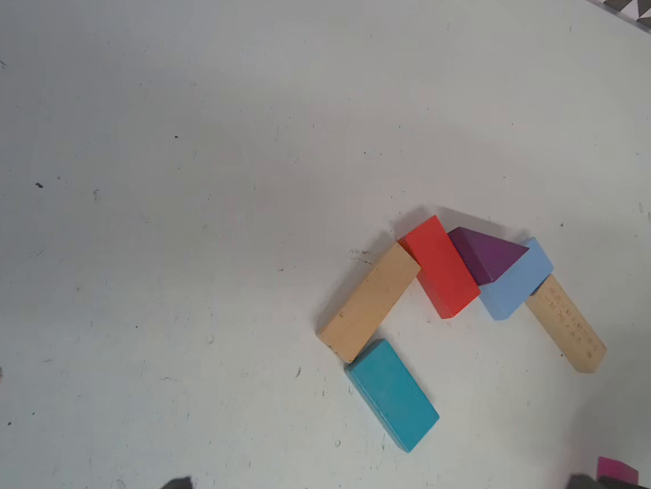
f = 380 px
**Question:** Please work out how wide the light blue block at (x=378, y=374) is.
(1) 31 mm (2) 49 mm (3) 76 mm
**Answer:** (1) 31 mm

**Question:** teleop here, will the red block at (x=446, y=279) fit between the pads at 16 mm open?
(1) Yes (2) No
**Answer:** (2) No

**Question:** i need the depth for the purple triangle
(1) 136 mm (2) 255 mm
**Answer:** (2) 255 mm

**Question:** How long would the red block at (x=446, y=279) be if I held it up to a ruler?
(1) 29 mm (2) 59 mm
**Answer:** (2) 59 mm

**Question:** How long is the light blue block at (x=378, y=374) physically?
(1) 25 mm (2) 39 mm (3) 16 mm (4) 61 mm
**Answer:** (4) 61 mm

